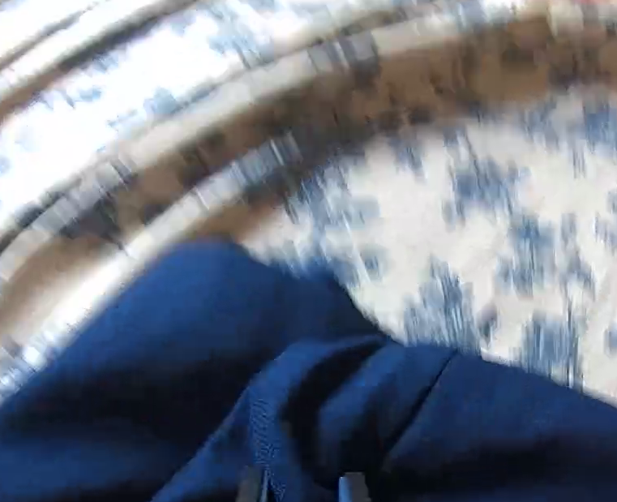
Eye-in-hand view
(1) How far apart, point to point, are the blue garment @ column 557, row 489 and the spot at column 3, row 50, in centimeters?
Solution: 42.1 cm
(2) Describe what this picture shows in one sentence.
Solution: A blurry close-up shows crumpled navy blue cloth lying on white fabric with a blue floral pattern and curved brown bands, with the tips of a gripper just visible at the bottom edge.
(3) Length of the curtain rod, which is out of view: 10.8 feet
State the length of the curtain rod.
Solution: The curtain rod is 10.8 feet long.
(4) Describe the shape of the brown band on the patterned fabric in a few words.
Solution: A long, curved strip
(5) Not the pixel distance, the real one: how far is the spot at column 89, row 291 from the spot at column 348, row 458, in centimeters?
Solution: 11.5 cm
